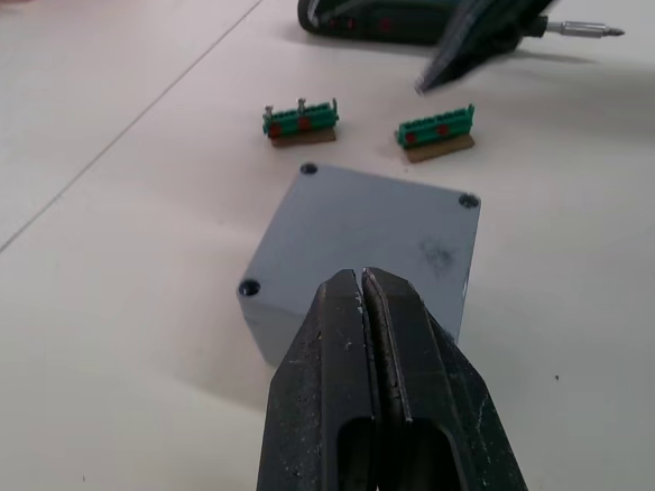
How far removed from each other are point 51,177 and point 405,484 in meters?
0.300

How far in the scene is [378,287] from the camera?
79mm

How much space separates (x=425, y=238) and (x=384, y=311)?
93 millimetres

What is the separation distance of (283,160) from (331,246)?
5.20 inches

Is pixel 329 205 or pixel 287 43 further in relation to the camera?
pixel 287 43

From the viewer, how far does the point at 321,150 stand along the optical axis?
0.283 m

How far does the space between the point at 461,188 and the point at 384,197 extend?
9.9 centimetres

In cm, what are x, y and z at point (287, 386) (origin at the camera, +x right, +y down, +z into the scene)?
(-0.6, 2.0, 6.4)

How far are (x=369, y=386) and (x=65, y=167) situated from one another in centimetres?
29.5

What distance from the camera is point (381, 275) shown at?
0.084 meters

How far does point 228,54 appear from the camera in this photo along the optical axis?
35.8cm

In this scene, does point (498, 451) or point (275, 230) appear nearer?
point (498, 451)

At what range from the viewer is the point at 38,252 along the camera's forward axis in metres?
0.243

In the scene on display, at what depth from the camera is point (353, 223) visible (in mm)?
169

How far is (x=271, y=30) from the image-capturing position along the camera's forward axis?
0.377 m

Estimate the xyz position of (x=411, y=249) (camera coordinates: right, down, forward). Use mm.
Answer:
(30, 1, 159)

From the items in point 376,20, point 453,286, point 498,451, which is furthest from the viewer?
point 376,20

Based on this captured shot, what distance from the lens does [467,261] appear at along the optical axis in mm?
155

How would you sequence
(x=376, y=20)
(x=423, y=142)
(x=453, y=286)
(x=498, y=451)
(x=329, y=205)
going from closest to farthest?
(x=498, y=451), (x=453, y=286), (x=329, y=205), (x=423, y=142), (x=376, y=20)

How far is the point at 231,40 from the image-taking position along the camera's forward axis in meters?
0.370

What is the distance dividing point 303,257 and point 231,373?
72 mm

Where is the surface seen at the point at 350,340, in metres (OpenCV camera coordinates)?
(0.003, 0.014, 0.068)

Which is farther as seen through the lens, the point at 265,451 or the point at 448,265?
the point at 448,265
